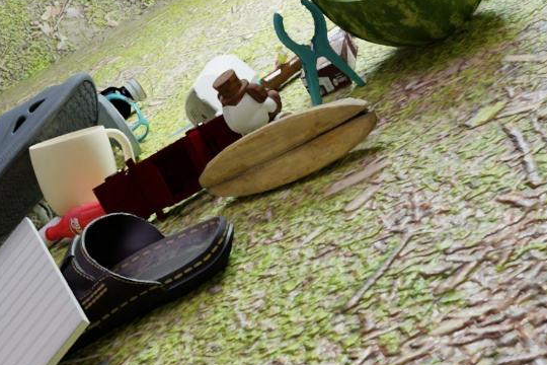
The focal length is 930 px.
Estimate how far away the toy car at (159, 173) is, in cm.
98.1
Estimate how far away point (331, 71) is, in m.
1.113
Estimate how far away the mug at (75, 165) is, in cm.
113.5
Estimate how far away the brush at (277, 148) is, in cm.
87.9
